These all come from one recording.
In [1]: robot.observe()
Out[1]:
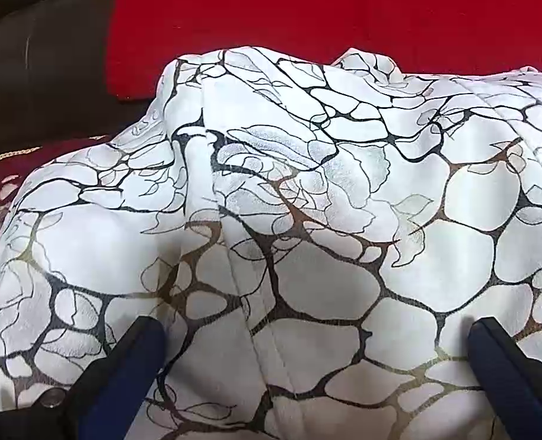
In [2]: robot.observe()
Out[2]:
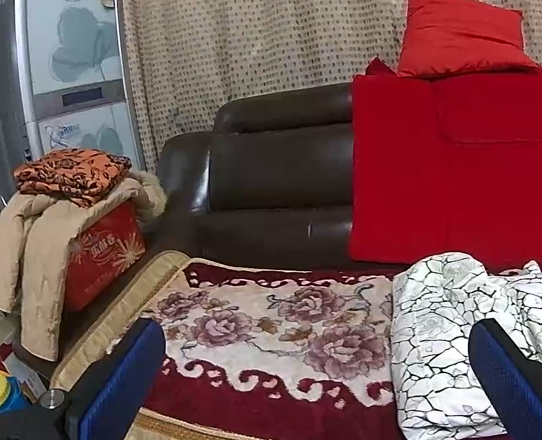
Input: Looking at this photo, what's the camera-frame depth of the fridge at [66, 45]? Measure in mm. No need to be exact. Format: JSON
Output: {"value_mm": 1007}
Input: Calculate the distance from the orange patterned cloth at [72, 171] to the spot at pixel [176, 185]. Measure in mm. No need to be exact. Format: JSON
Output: {"value_mm": 483}
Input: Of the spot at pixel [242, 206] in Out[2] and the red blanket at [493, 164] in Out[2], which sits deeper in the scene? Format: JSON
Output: {"value": "spot at pixel [242, 206] in Out[2]"}
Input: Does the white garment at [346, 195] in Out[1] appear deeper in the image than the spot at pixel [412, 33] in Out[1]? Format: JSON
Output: {"value": false}
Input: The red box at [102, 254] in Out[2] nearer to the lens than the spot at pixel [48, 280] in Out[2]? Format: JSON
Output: {"value": false}
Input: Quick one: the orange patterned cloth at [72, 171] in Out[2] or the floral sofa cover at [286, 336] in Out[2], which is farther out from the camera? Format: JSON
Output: {"value": "orange patterned cloth"}
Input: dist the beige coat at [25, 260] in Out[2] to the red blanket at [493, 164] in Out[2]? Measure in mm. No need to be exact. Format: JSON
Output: {"value_mm": 1097}
